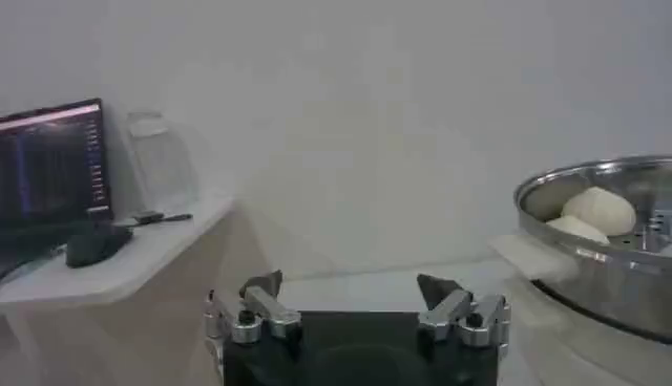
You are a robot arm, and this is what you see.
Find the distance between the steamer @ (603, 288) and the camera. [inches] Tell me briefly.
In this image, the depth of the steamer @ (603, 288) is roughly 11.2 inches.
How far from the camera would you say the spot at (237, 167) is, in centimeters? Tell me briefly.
The distance between the lens and the spot at (237, 167) is 72.7 centimeters.
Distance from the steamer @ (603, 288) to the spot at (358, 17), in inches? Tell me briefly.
The estimated distance from the steamer @ (603, 288) to the spot at (358, 17) is 21.6 inches.
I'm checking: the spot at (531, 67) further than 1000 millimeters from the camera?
no
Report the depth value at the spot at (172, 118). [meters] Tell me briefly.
The spot at (172, 118) is at a depth of 0.716 meters.
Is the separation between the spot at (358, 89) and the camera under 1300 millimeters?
yes
